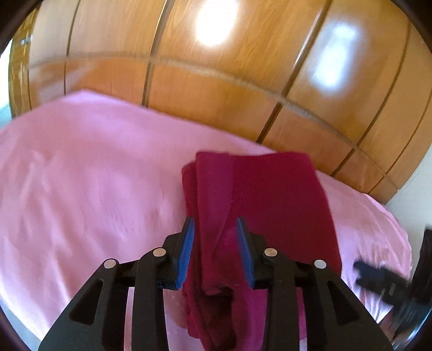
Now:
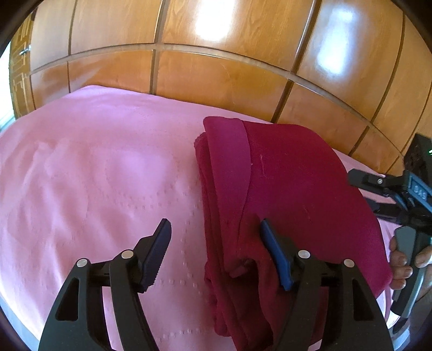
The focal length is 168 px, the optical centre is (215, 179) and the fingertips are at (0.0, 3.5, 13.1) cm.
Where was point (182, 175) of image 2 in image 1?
[167, 201]
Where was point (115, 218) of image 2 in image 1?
[108, 239]
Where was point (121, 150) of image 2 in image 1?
[113, 170]
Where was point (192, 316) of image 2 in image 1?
[171, 321]
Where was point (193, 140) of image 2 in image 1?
[181, 166]
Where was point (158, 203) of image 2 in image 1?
[145, 228]
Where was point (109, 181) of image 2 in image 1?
[102, 202]
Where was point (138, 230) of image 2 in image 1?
[128, 251]
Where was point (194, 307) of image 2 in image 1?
[172, 313]
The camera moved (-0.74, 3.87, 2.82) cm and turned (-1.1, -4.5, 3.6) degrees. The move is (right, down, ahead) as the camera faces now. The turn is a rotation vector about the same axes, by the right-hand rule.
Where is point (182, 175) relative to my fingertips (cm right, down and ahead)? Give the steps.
In image 1: (167, 201)
Lens distortion: small
Without the rotation = (167, 201) rotated by (1.1, 4.5, -3.6) degrees = (182, 200)
Shift in y = 200 - 175 = 25 px
Pixels from centre = 200 - 179 = 21 px
Depth = (focal length × move down - pixels from centre × move ahead) / shift = (168 × 3.87 - 21 × 2.82) / 25 = (650.16 - 59.22) / 25 = 590.94 / 25 = 23.6 cm
Right of the camera = (x - centre x) × depth / focal length = (182 - 215) × 23.6 / 168 = -4.6 cm
Down from the camera = (y - centre y) × depth / focal length = (175 - 179) × 23.6 / 168 = -0.6 cm
Offset = (right, down, depth) - fingertips = (-4.6, -0.6, 23.6) - (0.0, 3.5, 13.1) = (-4.6, -4.1, 10.5) cm
If I closed now, would that point be between the fingertips? no
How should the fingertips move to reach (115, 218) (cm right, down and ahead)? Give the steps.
In image 1: (108, 239)
Lens distortion: too large to triangulate
Depth by eye ≈ 16.5 cm
Right of the camera ≈ -11.6 cm
Down from the camera ≈ 4.5 cm
Offset = (right, down, depth) - fingertips = (-11.6, 4.5, 16.5) - (0.0, 3.5, 13.1) = (-11.6, 1.0, 3.4) cm
If I closed now, would that point be between the fingertips? no
